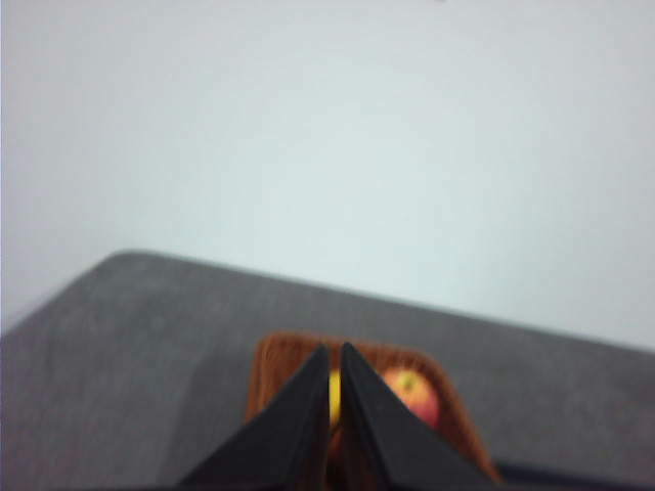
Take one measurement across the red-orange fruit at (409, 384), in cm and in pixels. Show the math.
Real size ≈ 5.8 cm
Endpoints: (393, 367), (439, 417)
Apparent size = √((439 - 393)² + (417 - 367)²) = 68 px
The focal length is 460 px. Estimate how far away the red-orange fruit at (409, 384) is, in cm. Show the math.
Depth = focal length · real size / apparent size = 460 · 5.8 / 68 = 39.2 cm
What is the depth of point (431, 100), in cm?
68.7
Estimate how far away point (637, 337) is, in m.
0.832
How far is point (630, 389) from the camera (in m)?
0.684
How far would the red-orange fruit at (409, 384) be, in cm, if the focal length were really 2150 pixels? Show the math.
Depth = focal length · real size / apparent size = 2150 · 5.8 / 68 = 183.4 cm
